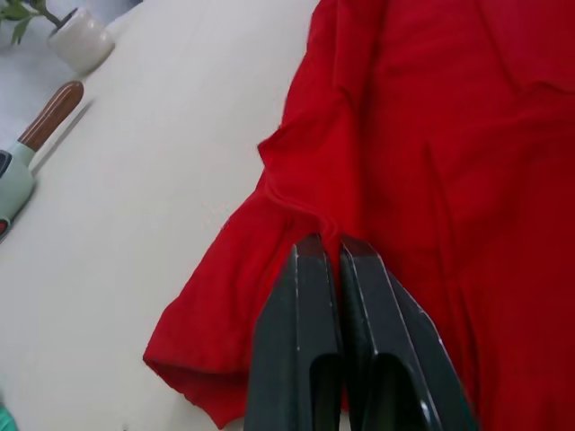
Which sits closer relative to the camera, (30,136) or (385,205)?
(385,205)

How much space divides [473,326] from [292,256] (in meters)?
0.056

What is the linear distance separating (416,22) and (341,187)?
143mm

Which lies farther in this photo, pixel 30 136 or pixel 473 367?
pixel 30 136

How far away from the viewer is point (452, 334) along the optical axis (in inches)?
3.70

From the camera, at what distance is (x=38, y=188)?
1.471ft

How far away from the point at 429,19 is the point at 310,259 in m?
0.188

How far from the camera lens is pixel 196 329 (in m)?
0.122

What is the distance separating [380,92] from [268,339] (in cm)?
15.4

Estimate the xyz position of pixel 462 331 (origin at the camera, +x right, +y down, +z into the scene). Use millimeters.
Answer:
(47, 31, 93)

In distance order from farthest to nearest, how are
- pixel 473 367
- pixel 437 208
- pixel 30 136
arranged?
pixel 30 136
pixel 437 208
pixel 473 367

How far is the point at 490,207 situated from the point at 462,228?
0.037ft

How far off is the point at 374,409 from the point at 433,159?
10.3cm

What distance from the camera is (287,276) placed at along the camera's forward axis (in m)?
0.071

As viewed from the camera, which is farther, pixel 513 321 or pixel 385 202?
pixel 385 202

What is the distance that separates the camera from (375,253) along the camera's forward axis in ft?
0.257

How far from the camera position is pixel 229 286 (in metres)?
0.130

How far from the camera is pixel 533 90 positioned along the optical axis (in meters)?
0.138

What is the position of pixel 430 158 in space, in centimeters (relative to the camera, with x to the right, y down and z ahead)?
(5.6, -2.2, 13.9)

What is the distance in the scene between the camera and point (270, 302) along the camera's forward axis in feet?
0.224

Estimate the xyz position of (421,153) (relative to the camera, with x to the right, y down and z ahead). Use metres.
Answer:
(0.055, -0.025, 0.144)

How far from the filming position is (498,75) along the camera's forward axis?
0.155m

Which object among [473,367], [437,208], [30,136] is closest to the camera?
[473,367]
